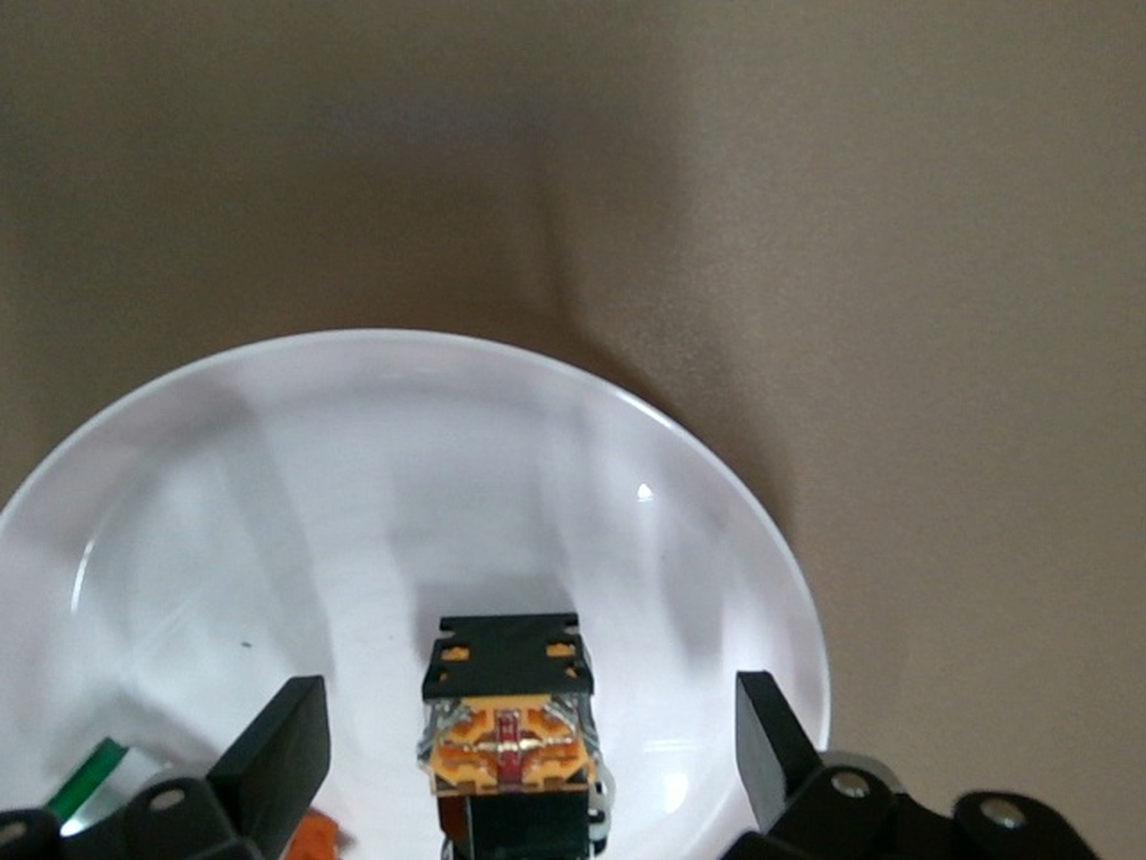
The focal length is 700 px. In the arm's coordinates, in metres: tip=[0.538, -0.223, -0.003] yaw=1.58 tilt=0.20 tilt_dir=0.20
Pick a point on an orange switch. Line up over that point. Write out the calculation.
Orange switch: at (505, 717)
Going straight down, the gripper lands at: (531, 685)
Gap right in the image ≈ -0.004 m
Gap up in the image ≈ 0.015 m, after correcting for the viewing angle (in raw pixels, the point is below the landing spot)
Image right, in the arm's axes = (cos(yaw), sin(yaw)) = (cos(1.58), sin(1.58)) = (-0.009, 1.000)
Image up, in the arm's axes = (-sin(yaw), cos(yaw)) = (-1.000, -0.009)
Move = gap right × image right + gap up × image up = -0.004 × (-0.009, 1.000) + 0.015 × (-1.000, -0.009) = (-0.015, -0.004) m
New position = tip + move = (0.538, -0.223) + (-0.015, -0.004) = (0.523, -0.227) m
Distance to move = √((-0.015)² + (-0.004)²) = 0.016 m
Lined up before the move (within 0.02 m)? 0.016 < 0.02, so yes
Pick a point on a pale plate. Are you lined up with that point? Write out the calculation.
Pale plate: at (359, 466)
Going straight down, the gripper lands at: (531, 685)
Gap right in the image ≈ -0.033 m
Gap up in the image ≈ 0.057 m
Image right, in the arm's axes = (cos(yaw), sin(yaw)) = (cos(1.58), sin(1.58)) = (-0.009, 1.000)
Image up, in the arm's axes = (-sin(yaw), cos(yaw)) = (-1.000, -0.009)
Move = gap right × image right + gap up × image up = -0.033 × (-0.009, 1.000) + 0.057 × (-1.000, -0.009) = (-0.057, -0.034) m
New position = tip + move = (0.538, -0.223) + (-0.057, -0.034) = (0.481, -0.257) m
Distance to move = √((-0.057)² + (-0.034)²) = 0.066 m
Lined up (within 0.02 m)? 0.066 ≥ 0.02, so no
